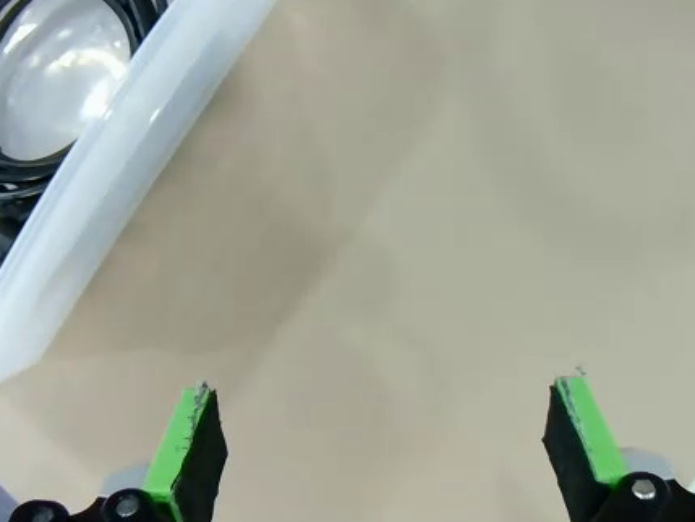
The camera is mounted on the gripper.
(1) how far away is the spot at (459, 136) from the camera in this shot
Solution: 0.318 m
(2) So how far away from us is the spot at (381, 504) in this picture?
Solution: 0.316 m
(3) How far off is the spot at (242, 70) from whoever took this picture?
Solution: 0.327 m
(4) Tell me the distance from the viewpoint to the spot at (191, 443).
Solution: 0.119 m
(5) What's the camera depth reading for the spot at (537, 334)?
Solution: 0.313 m
